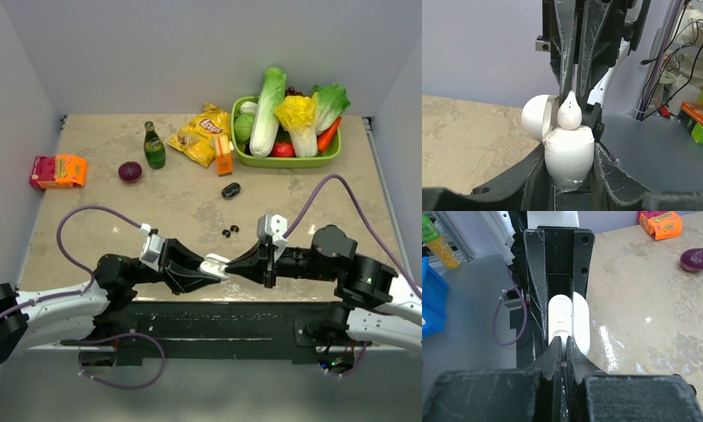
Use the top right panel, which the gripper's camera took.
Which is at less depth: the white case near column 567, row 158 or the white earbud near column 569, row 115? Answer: the white case
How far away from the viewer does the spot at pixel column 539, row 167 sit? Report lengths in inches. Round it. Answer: 4 in
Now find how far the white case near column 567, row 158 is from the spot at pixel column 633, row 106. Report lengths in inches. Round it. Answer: 29 in
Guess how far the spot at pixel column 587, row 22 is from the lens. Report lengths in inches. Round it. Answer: 6 in
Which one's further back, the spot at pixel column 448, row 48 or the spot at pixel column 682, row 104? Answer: the spot at pixel column 682, row 104
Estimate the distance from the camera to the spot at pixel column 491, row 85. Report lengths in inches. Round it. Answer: 29 in
